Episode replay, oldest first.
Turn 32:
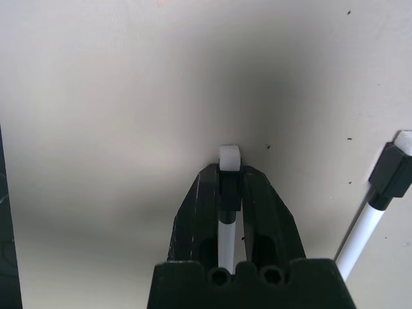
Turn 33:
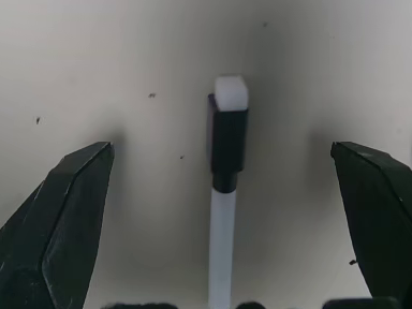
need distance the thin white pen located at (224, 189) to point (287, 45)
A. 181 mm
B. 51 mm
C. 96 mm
B. 51 mm
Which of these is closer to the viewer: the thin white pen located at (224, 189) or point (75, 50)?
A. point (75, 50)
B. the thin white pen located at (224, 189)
A. point (75, 50)
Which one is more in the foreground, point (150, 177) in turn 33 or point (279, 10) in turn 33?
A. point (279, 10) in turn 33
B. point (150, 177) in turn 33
A. point (279, 10) in turn 33
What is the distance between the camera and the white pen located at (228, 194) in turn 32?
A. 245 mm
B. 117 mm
B. 117 mm
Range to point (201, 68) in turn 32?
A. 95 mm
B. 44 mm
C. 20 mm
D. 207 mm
A. 95 mm
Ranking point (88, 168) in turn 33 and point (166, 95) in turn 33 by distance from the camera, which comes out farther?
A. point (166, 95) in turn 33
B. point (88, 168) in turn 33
A. point (166, 95) in turn 33
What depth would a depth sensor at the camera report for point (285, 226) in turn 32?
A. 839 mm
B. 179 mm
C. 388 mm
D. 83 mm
D. 83 mm
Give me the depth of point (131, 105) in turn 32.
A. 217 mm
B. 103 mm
B. 103 mm
